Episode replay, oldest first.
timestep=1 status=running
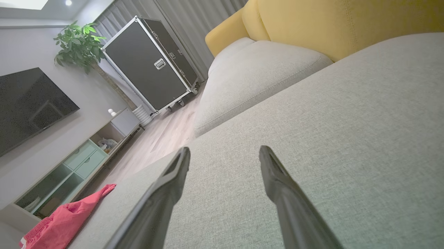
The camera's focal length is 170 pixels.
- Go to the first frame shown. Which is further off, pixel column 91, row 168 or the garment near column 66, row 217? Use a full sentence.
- Between pixel column 91, row 168 and the garment near column 66, row 217, the object deeper in the scene is pixel column 91, row 168.
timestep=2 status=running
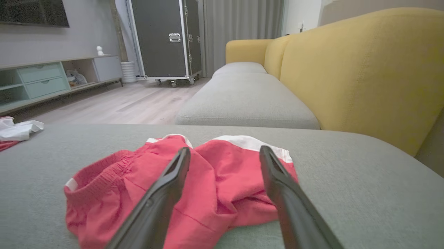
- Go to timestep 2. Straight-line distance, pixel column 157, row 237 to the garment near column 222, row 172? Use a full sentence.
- The segment joining pixel column 157, row 237 and the garment near column 222, row 172 has a length of 0.18 m.
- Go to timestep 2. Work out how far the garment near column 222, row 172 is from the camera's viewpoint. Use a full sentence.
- The garment near column 222, row 172 lies at roughly 0.24 m from the camera.
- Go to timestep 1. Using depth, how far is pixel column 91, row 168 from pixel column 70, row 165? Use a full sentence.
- The distance from pixel column 91, row 168 to pixel column 70, row 165 is 0.22 m.
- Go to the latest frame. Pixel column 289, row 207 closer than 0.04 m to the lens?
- No
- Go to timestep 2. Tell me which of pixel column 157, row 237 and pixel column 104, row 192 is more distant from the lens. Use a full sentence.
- Of pixel column 157, row 237 and pixel column 104, row 192, the camera is farther from pixel column 104, row 192.
